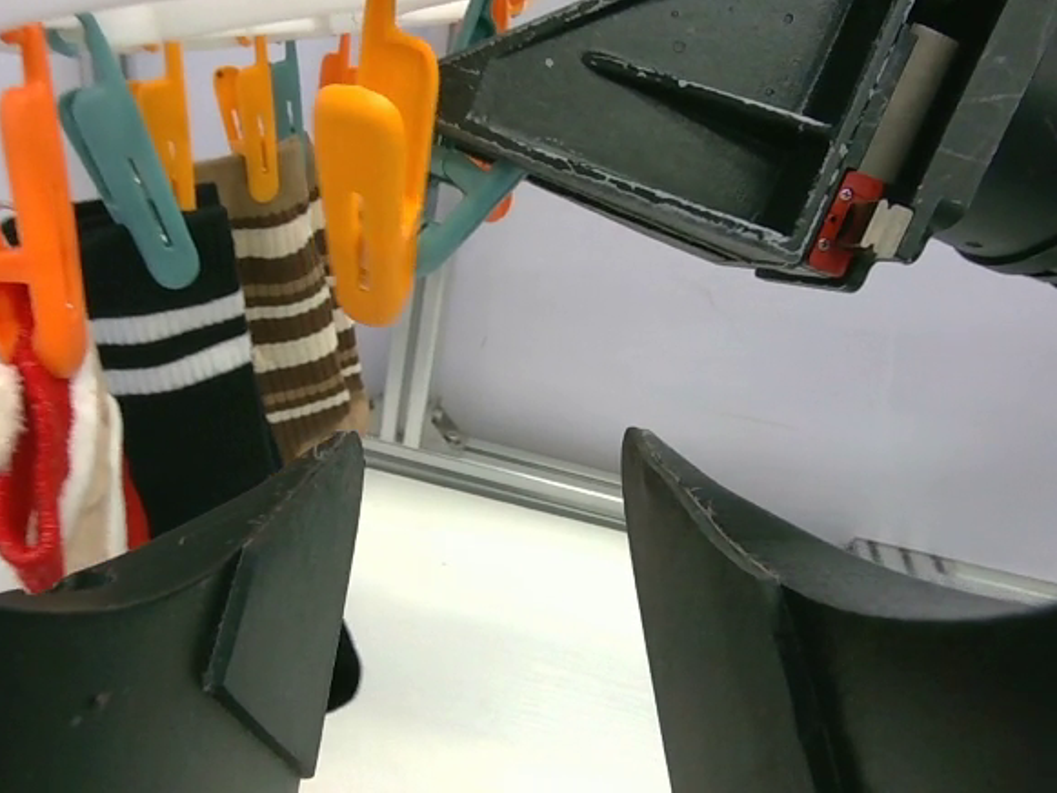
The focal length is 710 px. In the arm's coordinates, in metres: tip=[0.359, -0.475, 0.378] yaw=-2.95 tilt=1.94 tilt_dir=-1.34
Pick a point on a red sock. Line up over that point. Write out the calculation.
Red sock: pixel (30, 466)
Spot straight below the gripper: below the image
Offset right in the image ≈ -0.098 m
Offset up in the image ≈ -0.001 m
Image right, in the arm's axes = (cos(yaw), sin(yaw)) = (cos(-2.95), sin(-2.95)) = (-0.982, -0.190)
Image up, in the arm's axes = (-sin(yaw), cos(yaw)) = (0.190, -0.982)
Move = offset right × image right + offset up × image up = -0.098 × (-0.982, -0.190) + (-0.001) × (0.190, -0.982) = (0.096, 0.020) m
New position = tip + move = (0.359, -0.475) + (0.096, 0.020) = (0.455, -0.455) m
Distance to move = √(0.096² + 0.020²) = 0.098 m
Lined up already (within 0.02 m)? 0.098 ≥ 0.02, so no
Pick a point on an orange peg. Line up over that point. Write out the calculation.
Orange peg: pixel (40, 230)
Spot straight below the gripper: below the image
Offset right in the image ≈ -0.096 m
Offset up in the image ≈ 0.017 m
Image right, in the arm's axes = (cos(yaw), sin(yaw)) = (cos(-2.95), sin(-2.95)) = (-0.982, -0.190)
Image up, in the arm's axes = (-sin(yaw), cos(yaw)) = (0.190, -0.982)
Move = offset right × image right + offset up × image up = -0.096 × (-0.982, -0.190) + 0.017 × (0.190, -0.982) = (0.098, 0.002) m
New position = tip + move = (0.359, -0.475) + (0.098, 0.002) = (0.457, -0.473) m
Distance to move = √(0.098² + 0.002²) = 0.098 m
Lined up already (within 0.02 m)? 0.098 ≥ 0.02, so no
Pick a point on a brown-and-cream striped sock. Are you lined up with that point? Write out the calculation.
Brown-and-cream striped sock: pixel (299, 331)
Spot straight below the gripper: below the image
Offset right in the image ≈ -0.092 m
Offset up in the image ≈ 0.203 m
Image right, in the arm's axes = (cos(yaw), sin(yaw)) = (cos(-2.95), sin(-2.95)) = (-0.982, -0.190)
Image up, in the arm's axes = (-sin(yaw), cos(yaw)) = (0.190, -0.982)
Move = offset right × image right + offset up × image up = -0.092 × (-0.982, -0.190) + 0.203 × (0.190, -0.982) = (0.129, -0.182) m
New position = tip + move = (0.359, -0.475) + (0.129, -0.182) = (0.488, -0.657) m
Distance to move = √(0.129² + (-0.182)²) = 0.223 m
Lined up (within 0.02 m)? 0.223 ≥ 0.02, so no
